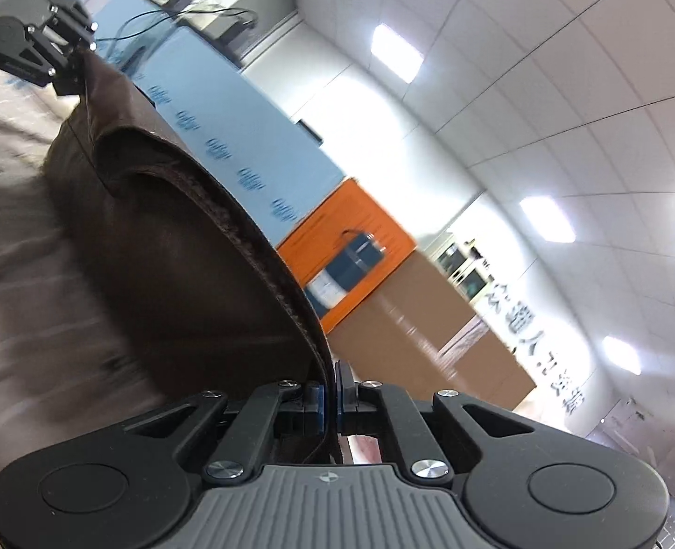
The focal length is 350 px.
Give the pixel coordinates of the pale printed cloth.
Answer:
(7,273)

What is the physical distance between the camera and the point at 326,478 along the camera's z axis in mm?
56

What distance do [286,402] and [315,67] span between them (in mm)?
4679

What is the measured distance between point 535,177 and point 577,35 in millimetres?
1852

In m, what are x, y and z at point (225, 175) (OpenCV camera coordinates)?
(-0.210, -0.187, 0.618)

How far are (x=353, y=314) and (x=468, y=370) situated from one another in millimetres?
280

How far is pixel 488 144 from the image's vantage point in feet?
10.593

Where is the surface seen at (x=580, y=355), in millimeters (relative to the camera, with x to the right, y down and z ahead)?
(3789, 1228, 4367)

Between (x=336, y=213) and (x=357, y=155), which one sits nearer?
(x=336, y=213)

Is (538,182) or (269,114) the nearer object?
(269,114)

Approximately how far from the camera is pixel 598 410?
4.418 meters

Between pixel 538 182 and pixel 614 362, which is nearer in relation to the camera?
pixel 538 182

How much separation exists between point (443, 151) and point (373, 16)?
1.985 m

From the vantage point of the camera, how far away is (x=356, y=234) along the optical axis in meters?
0.715

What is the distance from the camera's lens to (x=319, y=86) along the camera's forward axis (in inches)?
155.61

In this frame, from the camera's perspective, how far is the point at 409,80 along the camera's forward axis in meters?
3.333

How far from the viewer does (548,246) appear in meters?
3.744

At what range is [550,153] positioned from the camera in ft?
7.952
